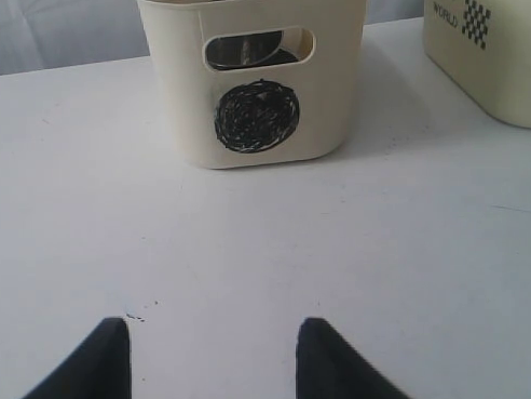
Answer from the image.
1. My fingers vs the circle bin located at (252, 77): how far apart, left to right?
(A) right: 2.9 centimetres
(B) left: 2.9 centimetres
(A) right: 2.9 centimetres
2. How far must the jaws travel forward to reach the level of the circle bin?
(A) 18.0 centimetres
(B) 27.1 centimetres
(C) 41.0 centimetres
(B) 27.1 centimetres
3. How much higher or lower than the tool line is the circle bin, as seen by the wrist camera?
(A) up: 3.2 centimetres
(B) down: 3.2 centimetres
(A) up: 3.2 centimetres
